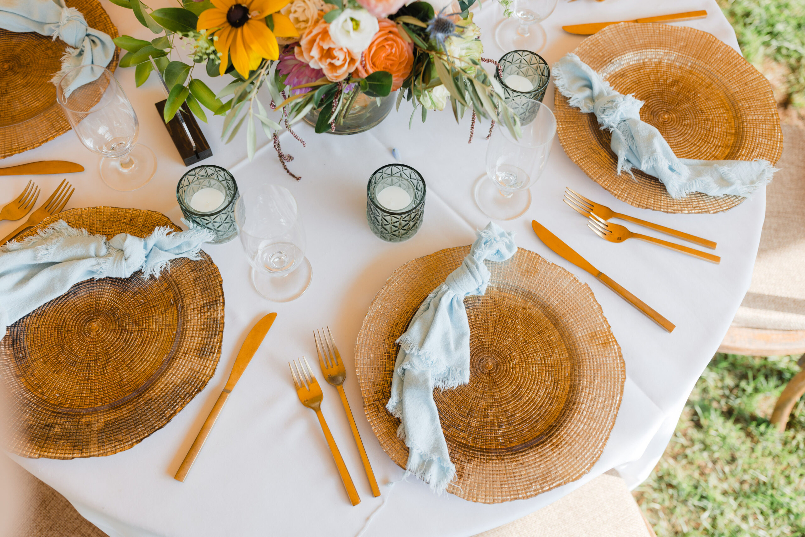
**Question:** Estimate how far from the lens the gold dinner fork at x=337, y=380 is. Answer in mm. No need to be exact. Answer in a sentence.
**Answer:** The gold dinner fork at x=337, y=380 sits 786 mm from the camera.

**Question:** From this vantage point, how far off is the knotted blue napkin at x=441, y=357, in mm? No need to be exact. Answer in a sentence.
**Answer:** Along the camera's viewing axis, the knotted blue napkin at x=441, y=357 is 767 mm out.

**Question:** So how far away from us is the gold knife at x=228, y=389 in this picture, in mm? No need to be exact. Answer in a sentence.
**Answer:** The gold knife at x=228, y=389 is at a depth of 776 mm.

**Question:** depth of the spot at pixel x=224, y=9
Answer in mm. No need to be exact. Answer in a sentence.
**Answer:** In camera coordinates, the spot at pixel x=224, y=9 has a depth of 661 mm.

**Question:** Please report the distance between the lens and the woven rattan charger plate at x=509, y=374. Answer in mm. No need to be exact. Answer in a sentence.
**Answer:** The camera sees the woven rattan charger plate at x=509, y=374 at a depth of 785 mm.

